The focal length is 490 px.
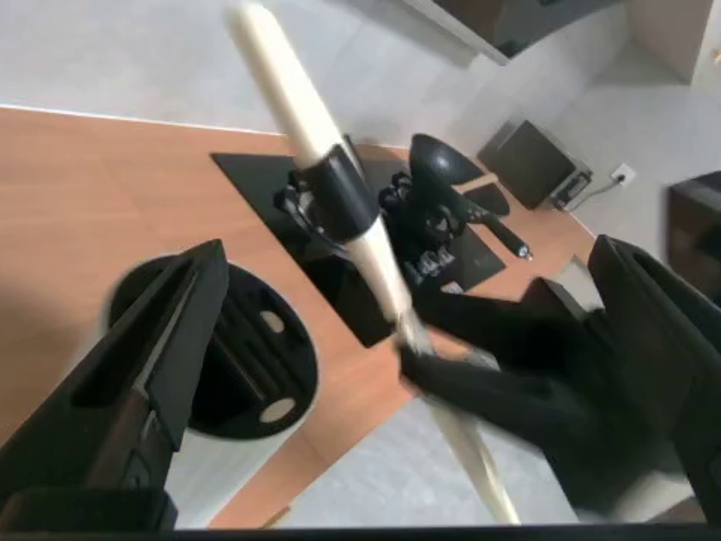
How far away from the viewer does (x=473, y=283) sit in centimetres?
108.2

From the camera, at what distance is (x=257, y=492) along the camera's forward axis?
461mm

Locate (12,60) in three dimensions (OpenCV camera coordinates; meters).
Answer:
(-0.438, -0.264, 0.623)

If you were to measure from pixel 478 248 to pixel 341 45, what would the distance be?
581 millimetres

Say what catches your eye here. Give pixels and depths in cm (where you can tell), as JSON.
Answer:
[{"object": "handle", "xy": [332, 196]}, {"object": "holder", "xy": [242, 353], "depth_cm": 30.6}, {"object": "dark utensil", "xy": [445, 166]}]

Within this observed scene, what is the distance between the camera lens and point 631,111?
5.885 feet

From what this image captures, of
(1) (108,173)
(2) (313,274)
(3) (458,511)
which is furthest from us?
(3) (458,511)

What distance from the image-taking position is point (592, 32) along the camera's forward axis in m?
1.499

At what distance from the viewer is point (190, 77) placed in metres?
0.807

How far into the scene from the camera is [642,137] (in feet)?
5.871

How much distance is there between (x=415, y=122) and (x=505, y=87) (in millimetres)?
360

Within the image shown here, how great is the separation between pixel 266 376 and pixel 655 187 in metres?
1.923

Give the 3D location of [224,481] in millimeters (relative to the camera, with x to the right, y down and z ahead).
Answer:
(-81, 125, 288)

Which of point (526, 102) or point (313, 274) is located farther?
point (526, 102)

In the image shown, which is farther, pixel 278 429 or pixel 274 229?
pixel 274 229

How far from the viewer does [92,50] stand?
0.682 meters

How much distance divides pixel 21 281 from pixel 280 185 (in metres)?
0.507

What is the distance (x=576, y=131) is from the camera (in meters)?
1.900
